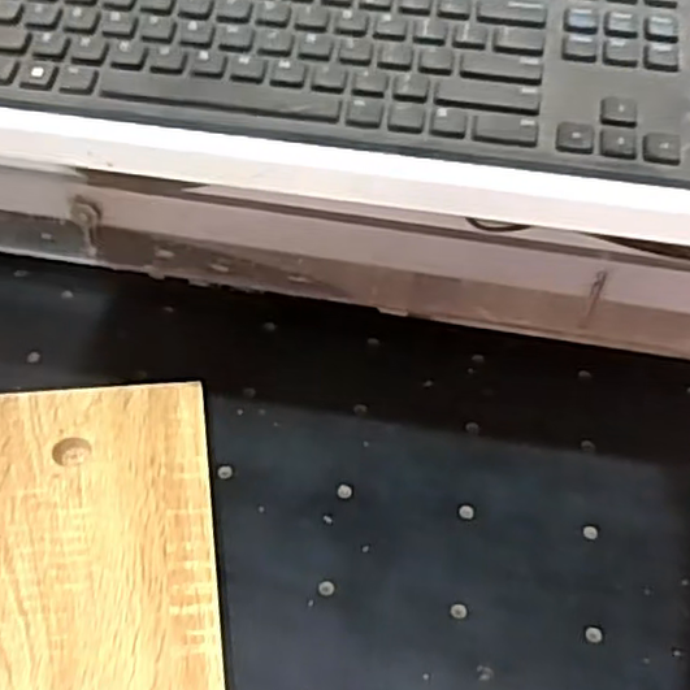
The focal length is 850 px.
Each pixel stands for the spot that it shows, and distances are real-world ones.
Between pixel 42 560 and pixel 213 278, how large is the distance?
0.264 meters

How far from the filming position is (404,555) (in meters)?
0.534

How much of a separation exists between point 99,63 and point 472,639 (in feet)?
1.222

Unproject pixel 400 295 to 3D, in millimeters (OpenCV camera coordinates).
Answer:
(41, -34, 650)

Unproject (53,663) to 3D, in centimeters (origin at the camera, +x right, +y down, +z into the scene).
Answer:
(-16.3, 17.8, 45.2)

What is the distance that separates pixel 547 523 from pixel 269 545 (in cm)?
18.6

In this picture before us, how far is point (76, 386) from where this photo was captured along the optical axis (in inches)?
24.47

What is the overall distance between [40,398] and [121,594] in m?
0.171

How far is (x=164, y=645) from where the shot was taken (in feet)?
1.525

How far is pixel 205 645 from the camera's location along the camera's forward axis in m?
0.466

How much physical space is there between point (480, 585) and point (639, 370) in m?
0.244

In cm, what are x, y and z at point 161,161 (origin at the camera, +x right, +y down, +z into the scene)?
(-8.6, -8.3, 41.0)

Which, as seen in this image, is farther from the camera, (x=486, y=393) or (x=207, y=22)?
(x=486, y=393)

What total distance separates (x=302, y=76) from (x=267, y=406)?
0.268m

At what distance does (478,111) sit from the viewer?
1.320ft

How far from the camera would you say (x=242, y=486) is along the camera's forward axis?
563 millimetres

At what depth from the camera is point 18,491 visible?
1.751ft

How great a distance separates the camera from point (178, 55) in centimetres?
42.0

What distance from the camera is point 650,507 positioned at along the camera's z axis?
1.886ft

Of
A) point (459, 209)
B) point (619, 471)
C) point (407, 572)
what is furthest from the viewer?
point (619, 471)

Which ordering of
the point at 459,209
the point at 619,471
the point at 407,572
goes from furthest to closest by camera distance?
the point at 619,471
the point at 407,572
the point at 459,209

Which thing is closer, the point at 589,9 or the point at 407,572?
the point at 589,9
